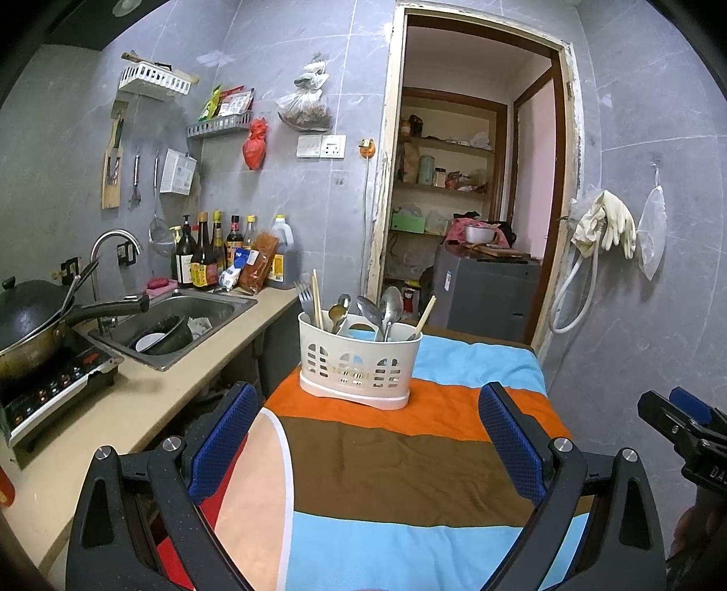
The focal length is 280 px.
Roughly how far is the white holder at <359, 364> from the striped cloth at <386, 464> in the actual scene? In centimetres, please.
From the white holder at <359, 364> to the striped cloth at <386, 464> it is 15 cm.
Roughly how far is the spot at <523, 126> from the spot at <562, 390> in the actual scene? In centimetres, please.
From the spot at <523, 126> to the spot at <562, 390> it is 175 cm.
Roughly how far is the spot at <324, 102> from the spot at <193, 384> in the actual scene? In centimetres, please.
From the spot at <324, 102> to the spot at <193, 384> it is 90 cm.
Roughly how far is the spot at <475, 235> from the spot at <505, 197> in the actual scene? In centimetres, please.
From the spot at <475, 235> to the spot at <505, 197> it is 69 cm.
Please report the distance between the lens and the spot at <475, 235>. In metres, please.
The range from the camera to the spot at <475, 235> is 1.50 m.
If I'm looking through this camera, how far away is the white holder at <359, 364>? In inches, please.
The white holder at <359, 364> appears at a camera distance of 16 in.
